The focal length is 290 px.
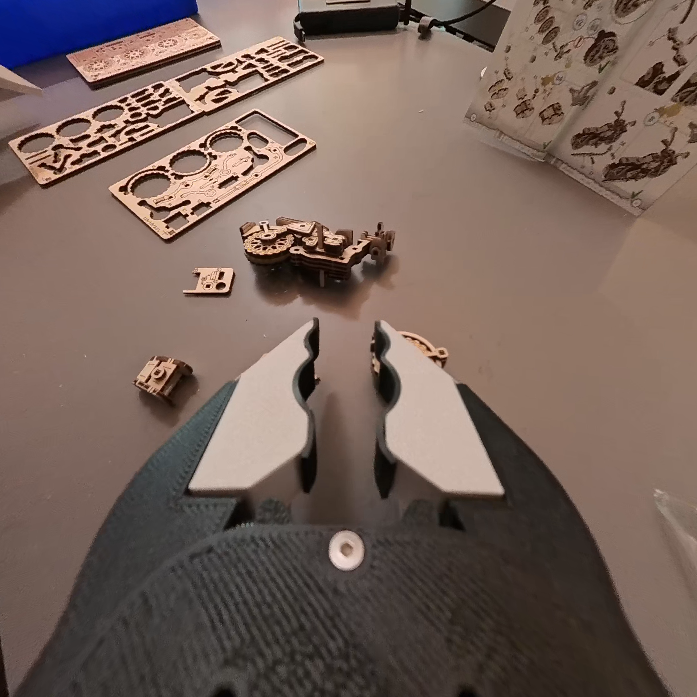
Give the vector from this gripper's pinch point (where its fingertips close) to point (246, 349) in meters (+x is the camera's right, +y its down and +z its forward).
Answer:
(-0.065, 0.015, 0.032)

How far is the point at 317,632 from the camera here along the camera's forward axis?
1.63 inches

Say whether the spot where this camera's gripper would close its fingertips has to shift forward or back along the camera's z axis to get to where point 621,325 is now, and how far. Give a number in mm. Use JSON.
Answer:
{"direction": "forward", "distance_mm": 34}

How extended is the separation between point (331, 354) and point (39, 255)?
0.241 metres

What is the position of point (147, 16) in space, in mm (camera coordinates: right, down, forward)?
(-272, -449, 396)

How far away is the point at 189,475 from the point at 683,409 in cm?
24.2

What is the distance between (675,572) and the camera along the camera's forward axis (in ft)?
0.428

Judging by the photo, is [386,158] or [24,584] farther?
[386,158]

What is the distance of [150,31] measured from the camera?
1.267 feet

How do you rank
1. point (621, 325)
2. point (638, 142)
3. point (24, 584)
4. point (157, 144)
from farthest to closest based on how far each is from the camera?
point (157, 144), point (638, 142), point (621, 325), point (24, 584)

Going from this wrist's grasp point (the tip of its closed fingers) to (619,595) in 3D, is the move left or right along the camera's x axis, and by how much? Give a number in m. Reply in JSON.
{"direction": "right", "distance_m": 0.118}

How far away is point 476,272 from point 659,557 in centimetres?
17.5

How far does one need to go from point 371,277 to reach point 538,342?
11.6cm

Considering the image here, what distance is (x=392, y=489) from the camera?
7.6 cm

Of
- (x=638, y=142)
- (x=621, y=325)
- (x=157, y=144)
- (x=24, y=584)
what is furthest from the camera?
(x=157, y=144)

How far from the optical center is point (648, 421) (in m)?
0.160

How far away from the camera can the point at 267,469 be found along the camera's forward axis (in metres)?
0.067

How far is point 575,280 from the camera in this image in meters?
0.204

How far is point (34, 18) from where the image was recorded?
0.342 m

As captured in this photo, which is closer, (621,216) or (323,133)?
(621,216)

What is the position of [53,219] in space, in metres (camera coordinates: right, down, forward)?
(-0.243, -0.106, 0.240)

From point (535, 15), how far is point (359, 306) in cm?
25.6

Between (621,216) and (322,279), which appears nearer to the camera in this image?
(322,279)

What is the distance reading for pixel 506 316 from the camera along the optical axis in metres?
0.192

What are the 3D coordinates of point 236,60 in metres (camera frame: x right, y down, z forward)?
(-0.135, -0.347, 0.352)

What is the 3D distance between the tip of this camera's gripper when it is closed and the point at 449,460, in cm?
9.6

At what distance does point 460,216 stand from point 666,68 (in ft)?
0.489
